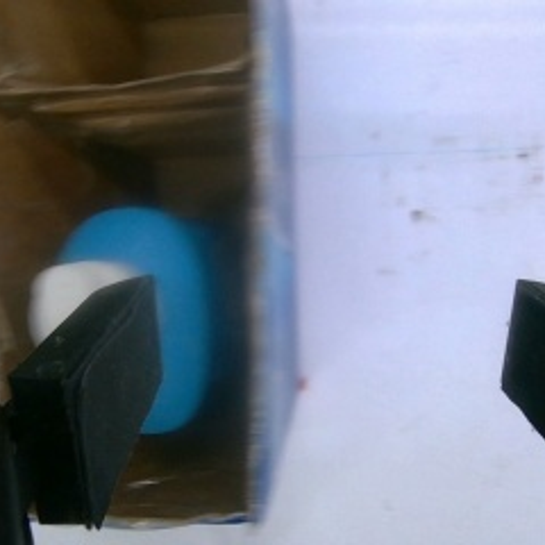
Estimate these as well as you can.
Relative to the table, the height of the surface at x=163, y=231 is 159 mm.
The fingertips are 214 mm off the table.
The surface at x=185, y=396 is 162 mm above the table.
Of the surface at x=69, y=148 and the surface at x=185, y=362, the surface at x=69, y=148 is lower.
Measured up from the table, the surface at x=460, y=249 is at 0 mm.
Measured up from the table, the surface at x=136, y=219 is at 160 mm.
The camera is 327 mm above the table.
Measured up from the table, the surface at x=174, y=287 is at 163 mm.
